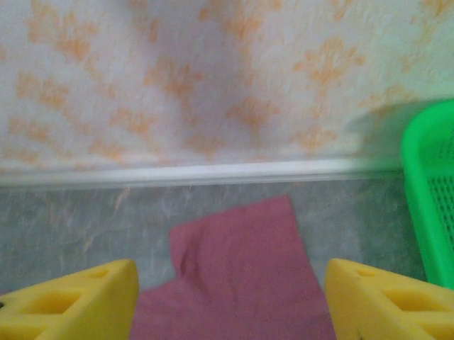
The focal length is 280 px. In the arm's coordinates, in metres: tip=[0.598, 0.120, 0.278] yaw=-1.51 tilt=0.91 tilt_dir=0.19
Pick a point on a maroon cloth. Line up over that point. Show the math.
Maroon cloth: at (245, 283)
Spot straight below the gripper: (266, 290)
Error right in the image ≈ -0.026 m
Error up in the image ≈ 0.008 m
Image right, in the arm's axes = (cos(yaw), sin(yaw)) = (cos(-1.51), sin(-1.51)) = (0.061, -0.998)
Image up, in the arm's axes = (-sin(yaw), cos(yaw)) = (0.998, 0.061)
Move = error right × image right + error up × image up = -0.026 × (0.061, -0.998) + 0.008 × (0.998, 0.061) = (0.006, 0.026) m
Goal = tip + move = (0.598, 0.120) + (0.006, 0.026) = (0.604, 0.146) m
Distance to move = √(0.006² + 0.026²) = 0.027 m
Already lined up (within 0.02 m)? 0.027 ≥ 0.02, so no
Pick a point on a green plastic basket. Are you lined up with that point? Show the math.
Green plastic basket: at (428, 144)
Spot straight below the gripper: (266, 290)
Error right in the image ≈ 0.185 m
Error up in the image ≈ 0.142 m
Image right, in the arm's axes = (cos(yaw), sin(yaw)) = (cos(-1.51), sin(-1.51)) = (0.061, -0.998)
Image up, in the arm's axes = (-sin(yaw), cos(yaw)) = (0.998, 0.061)
Move = error right × image right + error up × image up = 0.185 × (0.061, -0.998) + 0.142 × (0.998, 0.061) = (0.153, -0.176) m
Goal = tip + move = (0.598, 0.120) + (0.153, -0.176) = (0.751, -0.056) m
Distance to move = √(0.153² + (-0.176)²) = 0.233 m
Lined up (within 0.02 m)? 0.233 ≥ 0.02, so no
